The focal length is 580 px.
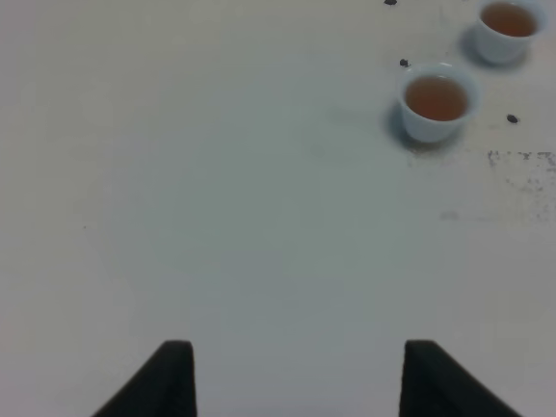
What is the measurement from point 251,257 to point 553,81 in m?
0.269

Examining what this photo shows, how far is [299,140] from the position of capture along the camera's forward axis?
0.396 m

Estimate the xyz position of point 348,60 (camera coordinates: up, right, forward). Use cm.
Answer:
(11.2, 5.3, 44.3)

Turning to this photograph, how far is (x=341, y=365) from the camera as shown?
30.5 centimetres

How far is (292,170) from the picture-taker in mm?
381

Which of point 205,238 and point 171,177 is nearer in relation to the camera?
point 205,238

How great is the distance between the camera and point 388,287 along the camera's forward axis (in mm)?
332

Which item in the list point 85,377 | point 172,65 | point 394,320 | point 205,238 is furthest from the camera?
point 172,65

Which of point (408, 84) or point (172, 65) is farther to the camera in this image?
point (172, 65)

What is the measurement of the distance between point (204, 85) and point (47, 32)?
0.439 feet

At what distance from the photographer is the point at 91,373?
30.0cm

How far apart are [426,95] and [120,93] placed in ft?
0.692

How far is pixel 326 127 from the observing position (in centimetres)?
40.4

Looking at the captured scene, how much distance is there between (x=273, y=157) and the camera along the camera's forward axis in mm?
387

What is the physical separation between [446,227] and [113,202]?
20.6cm

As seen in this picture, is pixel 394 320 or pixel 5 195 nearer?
pixel 394 320

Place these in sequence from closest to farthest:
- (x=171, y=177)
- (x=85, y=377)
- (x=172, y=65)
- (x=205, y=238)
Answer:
1. (x=85, y=377)
2. (x=205, y=238)
3. (x=171, y=177)
4. (x=172, y=65)

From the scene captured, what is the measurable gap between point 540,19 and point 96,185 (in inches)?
12.79

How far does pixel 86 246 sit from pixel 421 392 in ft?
0.907

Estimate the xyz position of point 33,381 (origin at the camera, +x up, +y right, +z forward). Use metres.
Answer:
(-0.087, -0.123, 0.297)

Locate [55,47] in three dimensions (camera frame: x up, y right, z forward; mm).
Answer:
(120, -166, 444)

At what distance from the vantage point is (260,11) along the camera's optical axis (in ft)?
1.557

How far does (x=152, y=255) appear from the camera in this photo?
34.2 cm
